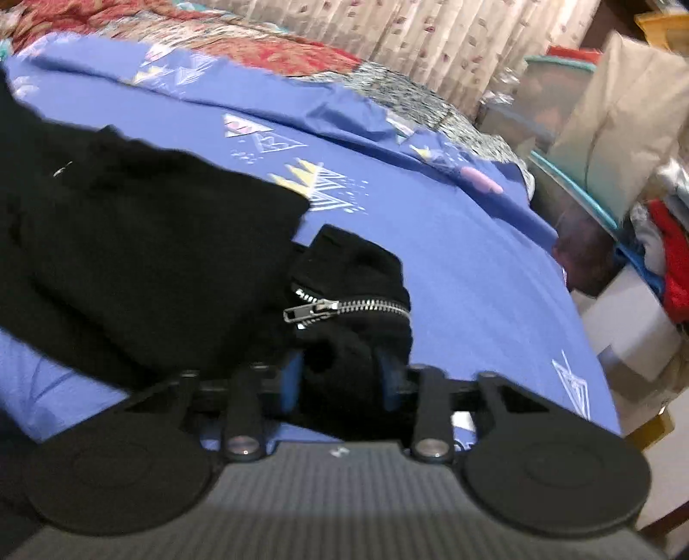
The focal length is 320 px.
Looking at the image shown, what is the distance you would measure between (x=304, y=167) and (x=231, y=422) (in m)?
0.26

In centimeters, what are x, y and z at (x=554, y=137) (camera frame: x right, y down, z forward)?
(60.3, -39.8, 68.2)

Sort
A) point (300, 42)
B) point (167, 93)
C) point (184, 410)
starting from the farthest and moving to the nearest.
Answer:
point (300, 42) > point (167, 93) > point (184, 410)

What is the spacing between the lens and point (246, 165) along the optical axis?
0.830ft

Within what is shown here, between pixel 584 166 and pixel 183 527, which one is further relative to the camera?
pixel 584 166

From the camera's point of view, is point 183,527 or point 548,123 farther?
point 548,123

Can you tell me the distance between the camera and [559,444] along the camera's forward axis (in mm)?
48

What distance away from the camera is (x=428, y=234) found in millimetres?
262

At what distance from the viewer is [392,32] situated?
96.7 cm

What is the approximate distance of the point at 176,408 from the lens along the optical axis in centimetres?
6.5

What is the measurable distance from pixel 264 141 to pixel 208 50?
0.38m

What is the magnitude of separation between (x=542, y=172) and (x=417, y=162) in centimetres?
34.6

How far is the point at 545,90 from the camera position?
0.80 metres

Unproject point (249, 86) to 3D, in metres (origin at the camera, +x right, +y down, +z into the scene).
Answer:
(-0.147, -0.316, 0.441)

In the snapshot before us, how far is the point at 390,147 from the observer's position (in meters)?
0.47

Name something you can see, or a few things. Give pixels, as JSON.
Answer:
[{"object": "silver zipper", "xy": [345, 308]}, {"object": "bunched black cuff", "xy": [357, 267]}]

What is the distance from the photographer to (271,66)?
19.02 inches
